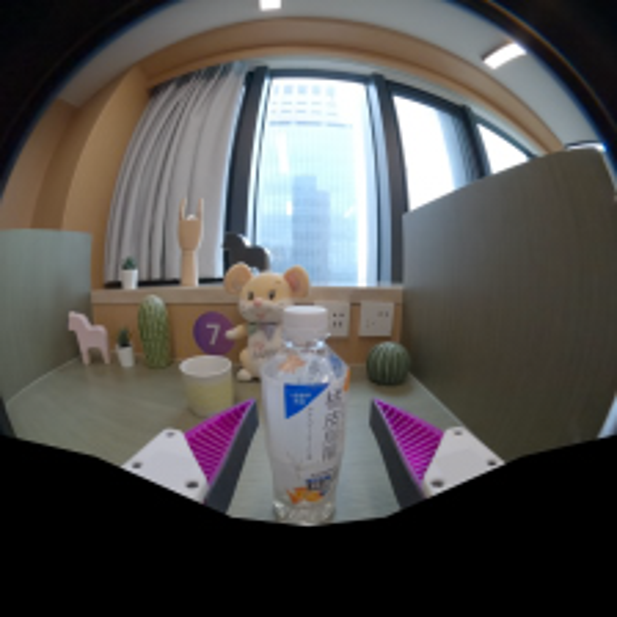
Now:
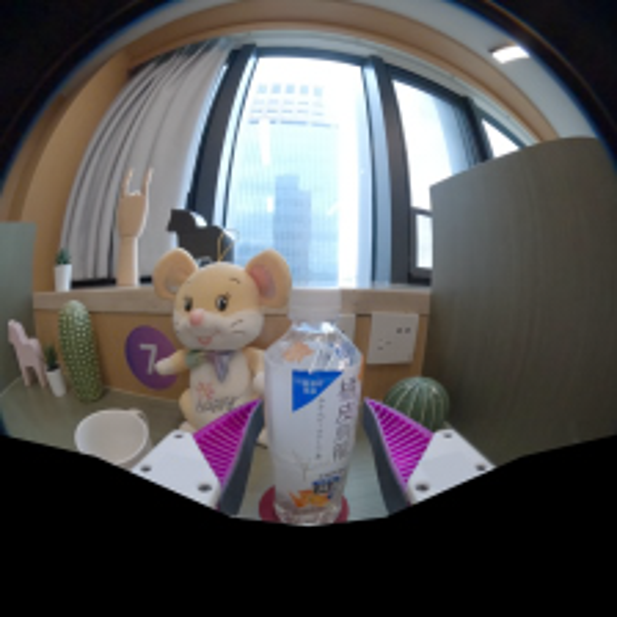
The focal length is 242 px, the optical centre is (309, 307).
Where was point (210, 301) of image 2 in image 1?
[265, 294]
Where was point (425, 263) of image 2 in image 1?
hidden
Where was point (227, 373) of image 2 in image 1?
[273, 334]
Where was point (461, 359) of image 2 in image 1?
[418, 331]
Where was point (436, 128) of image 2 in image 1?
[435, 138]
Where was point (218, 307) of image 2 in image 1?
[269, 297]
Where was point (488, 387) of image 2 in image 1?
[433, 347]
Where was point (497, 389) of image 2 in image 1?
[437, 349]
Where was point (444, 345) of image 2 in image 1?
[410, 323]
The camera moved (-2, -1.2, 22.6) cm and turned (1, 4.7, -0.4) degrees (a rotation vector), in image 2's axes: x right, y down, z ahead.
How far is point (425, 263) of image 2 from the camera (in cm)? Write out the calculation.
Same point in image 1: hidden, so can't triangulate
Depth: about 98.3 cm
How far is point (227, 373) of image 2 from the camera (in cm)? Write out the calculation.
Same point in image 1: (273, 334)
Lens distortion: small
Corrected for the turn = (273, 334) rotated by (-1, -4.7, 0.4) degrees = (252, 338)
Shift in y = 338 - 373 = -35 px
Pixels from centre = 338 - 307 = 31 px
Depth = (focal length * move down - pixels from centre * move ahead) / shift = (242 * (-1.2) - 31 * 22.6) / (-35) = (-290.4 - 700.6) / (-35) = -991 / (-35) = 28.3 cm
